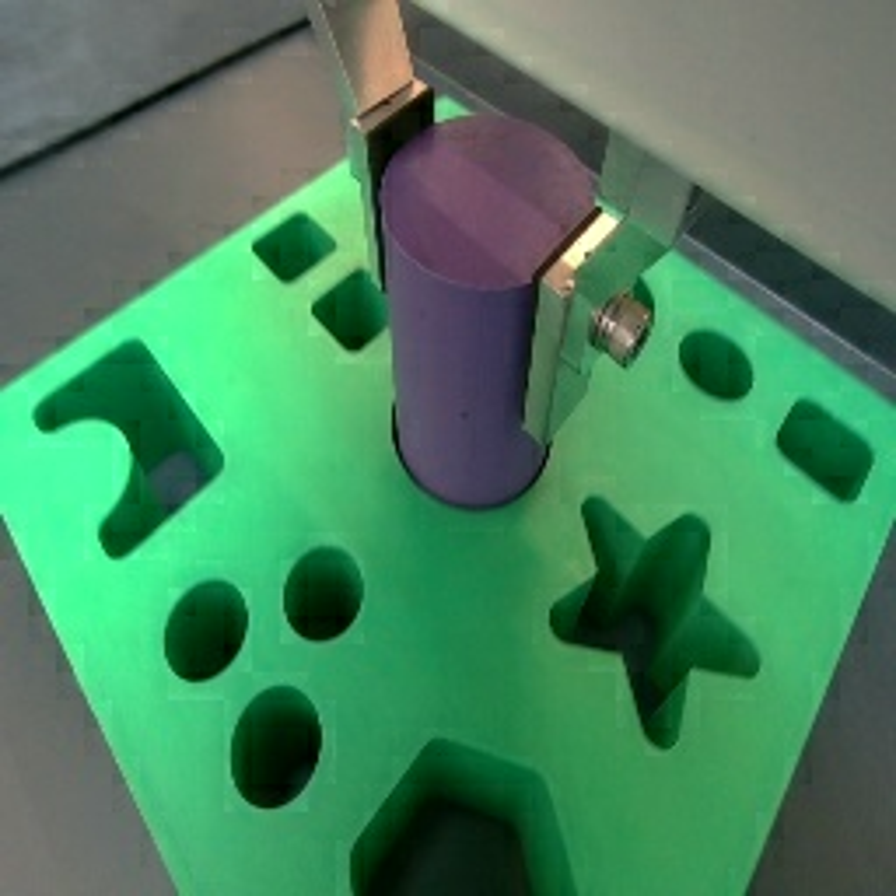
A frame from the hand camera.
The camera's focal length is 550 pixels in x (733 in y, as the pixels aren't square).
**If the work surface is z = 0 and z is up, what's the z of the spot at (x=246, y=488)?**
5.5 cm

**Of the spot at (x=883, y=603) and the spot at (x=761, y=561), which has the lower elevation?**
the spot at (x=883, y=603)

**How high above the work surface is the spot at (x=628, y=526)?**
5.4 cm

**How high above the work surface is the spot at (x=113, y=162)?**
0.0 cm

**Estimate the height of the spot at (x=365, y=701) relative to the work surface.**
5.6 cm

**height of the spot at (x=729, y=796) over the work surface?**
5.6 cm

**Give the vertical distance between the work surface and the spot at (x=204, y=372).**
5.4 cm

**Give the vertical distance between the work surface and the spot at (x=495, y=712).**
5.6 cm

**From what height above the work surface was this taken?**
18.7 cm

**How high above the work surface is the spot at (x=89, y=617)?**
5.2 cm

